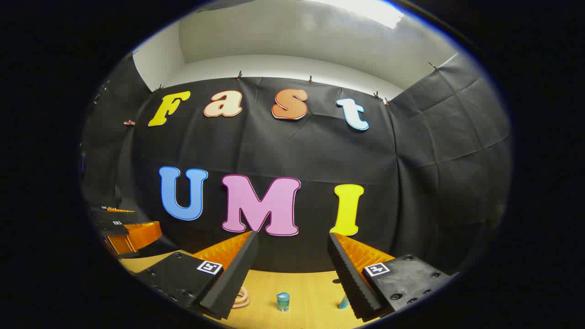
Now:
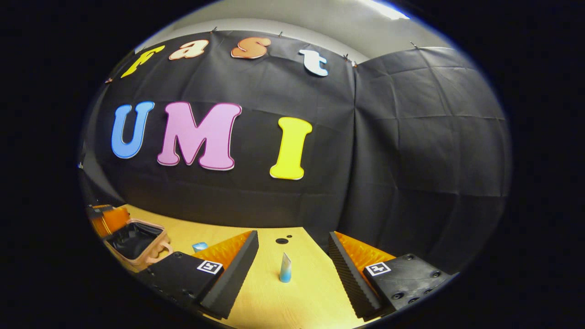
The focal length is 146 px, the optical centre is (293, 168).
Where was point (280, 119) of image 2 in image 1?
[336, 188]
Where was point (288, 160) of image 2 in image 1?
[344, 221]
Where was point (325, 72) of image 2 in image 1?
[366, 124]
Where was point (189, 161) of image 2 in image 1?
[256, 230]
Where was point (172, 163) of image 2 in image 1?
[239, 231]
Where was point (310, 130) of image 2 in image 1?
[362, 192]
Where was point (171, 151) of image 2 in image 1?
[236, 221]
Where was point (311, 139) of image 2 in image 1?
[364, 199]
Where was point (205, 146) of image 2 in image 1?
[271, 218]
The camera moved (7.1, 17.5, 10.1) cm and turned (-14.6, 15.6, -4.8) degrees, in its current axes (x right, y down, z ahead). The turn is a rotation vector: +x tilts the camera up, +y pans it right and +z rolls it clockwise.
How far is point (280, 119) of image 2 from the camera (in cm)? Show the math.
In image 1: (336, 188)
Lens distortion: too large to triangulate
Depth ~ 61.6 cm
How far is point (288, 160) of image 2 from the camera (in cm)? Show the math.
In image 1: (344, 221)
Lens distortion: too large to triangulate
Depth ~ 64.6 cm
